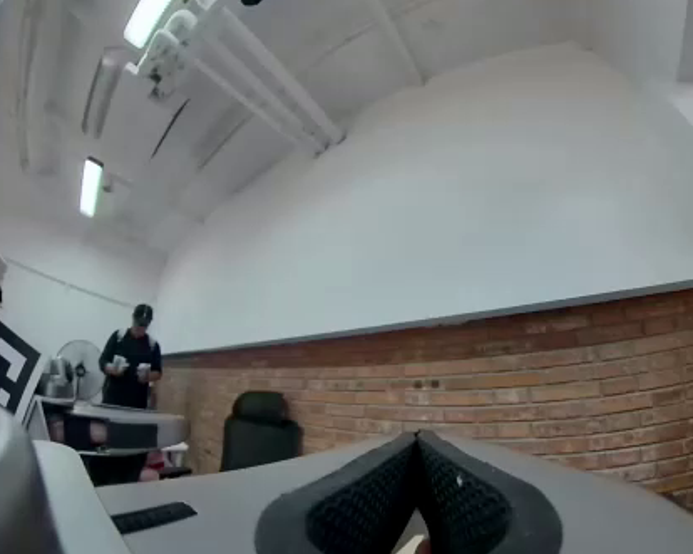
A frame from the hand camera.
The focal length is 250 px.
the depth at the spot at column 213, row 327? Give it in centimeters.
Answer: roughly 199.1 centimeters
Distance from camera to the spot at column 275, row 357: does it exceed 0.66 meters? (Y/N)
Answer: Y
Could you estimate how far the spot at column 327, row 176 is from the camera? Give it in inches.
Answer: roughly 65.8 inches
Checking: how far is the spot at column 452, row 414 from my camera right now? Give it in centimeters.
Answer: roughly 76.2 centimeters
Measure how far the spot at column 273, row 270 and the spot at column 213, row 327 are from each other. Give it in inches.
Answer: roughly 32.7 inches
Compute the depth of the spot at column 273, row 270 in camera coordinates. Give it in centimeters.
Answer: roughly 163.1 centimeters
